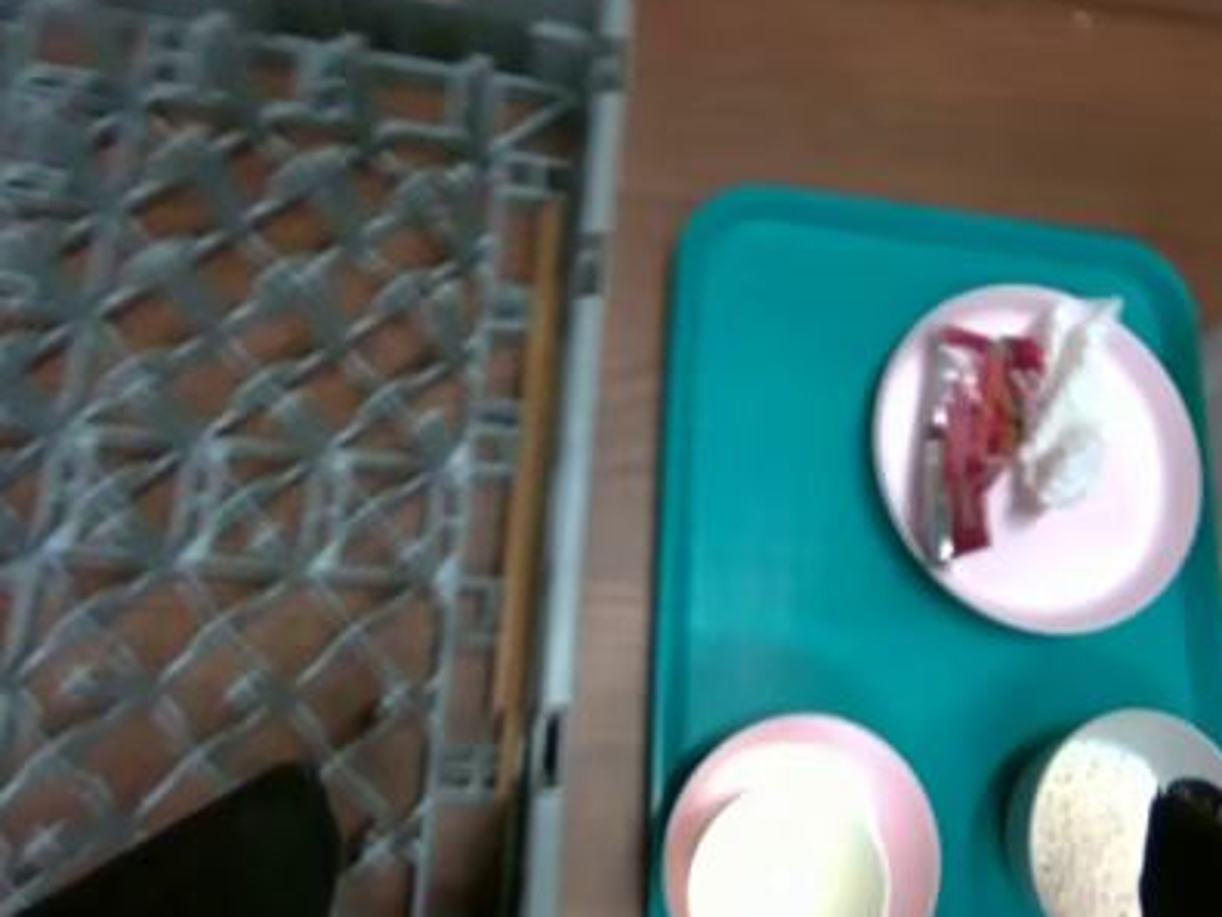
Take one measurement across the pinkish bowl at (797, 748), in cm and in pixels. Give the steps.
Real size ≈ 11.8 cm
Edges: (665, 864), (939, 864)
Size in the image = 939 - 665 = 274 px
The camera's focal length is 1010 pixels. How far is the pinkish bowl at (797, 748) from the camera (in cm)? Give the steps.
Distance from the camera = focal length * real size / size in the image = 1010 * 11.8 / 274 = 43.5 cm
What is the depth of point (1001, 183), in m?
0.580
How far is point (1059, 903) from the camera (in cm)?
46.1
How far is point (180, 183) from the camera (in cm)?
46.1
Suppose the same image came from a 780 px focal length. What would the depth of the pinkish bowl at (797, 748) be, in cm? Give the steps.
Distance from the camera = focal length * real size / size in the image = 780 * 11.8 / 274 = 33.6 cm
